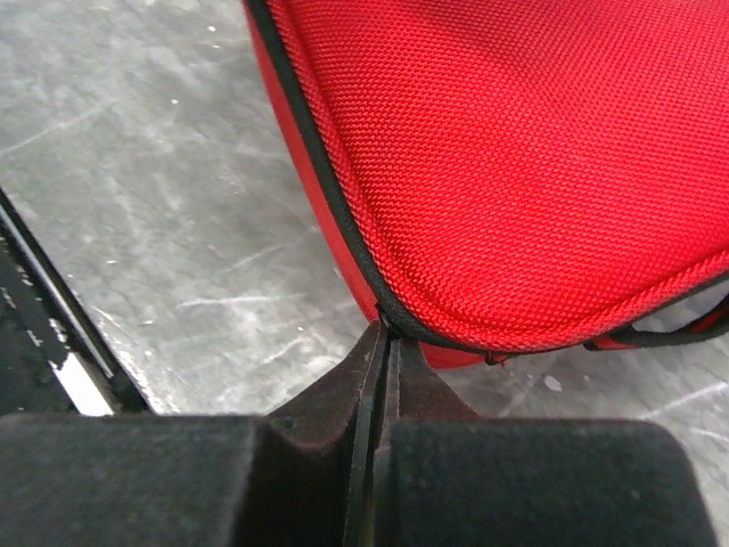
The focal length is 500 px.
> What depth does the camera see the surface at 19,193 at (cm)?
approx. 22.6 centimetres
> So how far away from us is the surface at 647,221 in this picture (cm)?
approx. 11.7 centimetres
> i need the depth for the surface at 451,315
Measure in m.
approx. 0.113 metres
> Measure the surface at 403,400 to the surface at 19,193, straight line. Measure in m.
approx. 0.216 metres
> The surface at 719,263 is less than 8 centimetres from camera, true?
no
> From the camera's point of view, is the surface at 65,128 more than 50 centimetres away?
no
